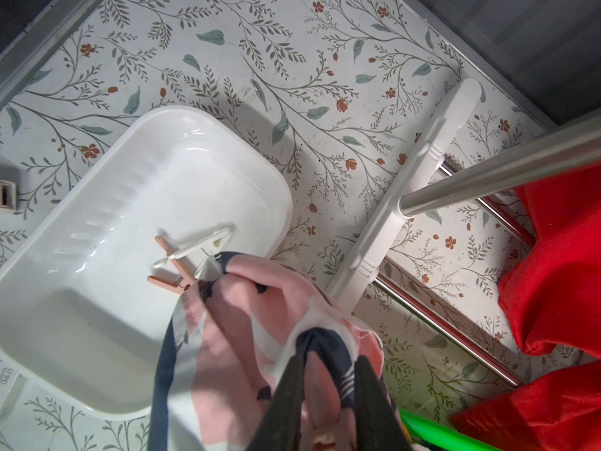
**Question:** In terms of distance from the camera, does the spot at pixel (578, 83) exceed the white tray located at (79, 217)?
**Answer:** Yes

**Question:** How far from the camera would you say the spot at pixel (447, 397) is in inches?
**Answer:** About 12.5in

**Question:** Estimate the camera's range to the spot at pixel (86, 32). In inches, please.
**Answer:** About 12.1in

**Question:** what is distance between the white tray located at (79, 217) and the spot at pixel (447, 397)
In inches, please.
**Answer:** About 17.6in

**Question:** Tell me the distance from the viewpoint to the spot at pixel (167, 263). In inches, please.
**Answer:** About 11.7in

